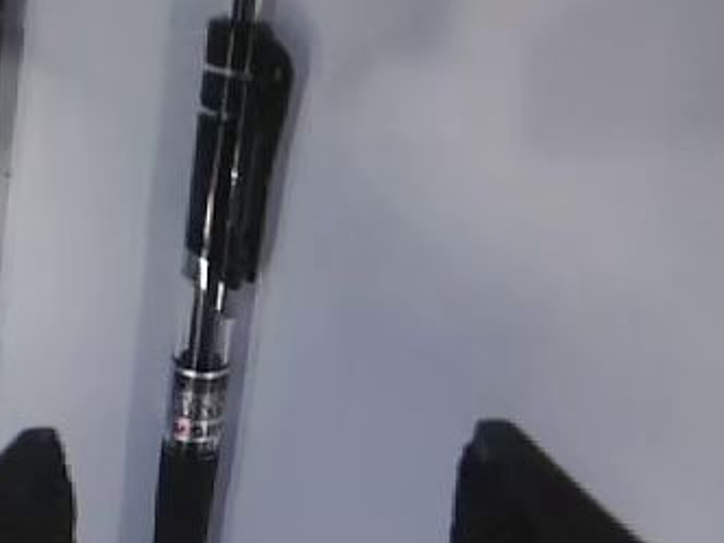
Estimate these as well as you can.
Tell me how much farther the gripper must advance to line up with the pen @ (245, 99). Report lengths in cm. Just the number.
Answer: 8.0
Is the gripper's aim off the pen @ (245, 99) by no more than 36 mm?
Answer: Yep
